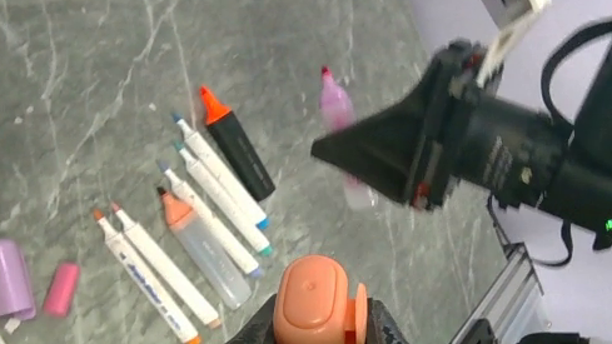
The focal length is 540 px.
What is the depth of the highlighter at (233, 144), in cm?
42.1
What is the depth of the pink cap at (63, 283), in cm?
30.3
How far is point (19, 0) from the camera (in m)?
0.335
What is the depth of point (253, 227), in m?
0.429
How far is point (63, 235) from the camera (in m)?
0.329
